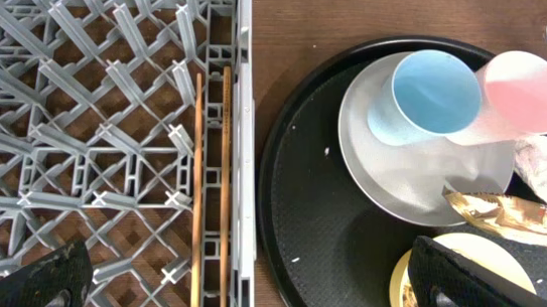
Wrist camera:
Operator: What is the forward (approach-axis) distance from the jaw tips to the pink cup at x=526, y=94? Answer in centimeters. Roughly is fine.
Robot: 20
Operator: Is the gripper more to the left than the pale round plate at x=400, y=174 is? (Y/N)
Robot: Y
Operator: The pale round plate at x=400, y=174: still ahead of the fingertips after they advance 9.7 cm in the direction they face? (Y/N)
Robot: Y
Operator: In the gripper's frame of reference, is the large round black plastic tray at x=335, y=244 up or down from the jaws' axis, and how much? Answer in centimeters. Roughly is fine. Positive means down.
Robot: 16
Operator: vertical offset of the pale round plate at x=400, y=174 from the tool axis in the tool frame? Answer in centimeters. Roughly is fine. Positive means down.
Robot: 11
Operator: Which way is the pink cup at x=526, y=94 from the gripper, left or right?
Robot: right
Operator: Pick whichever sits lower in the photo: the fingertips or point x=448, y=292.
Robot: point x=448, y=292
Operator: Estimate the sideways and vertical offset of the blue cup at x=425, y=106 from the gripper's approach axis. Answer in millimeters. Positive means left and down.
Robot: [-160, 32]
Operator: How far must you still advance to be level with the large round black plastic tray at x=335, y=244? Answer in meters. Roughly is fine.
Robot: 0.17
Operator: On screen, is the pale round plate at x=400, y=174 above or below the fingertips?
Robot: above
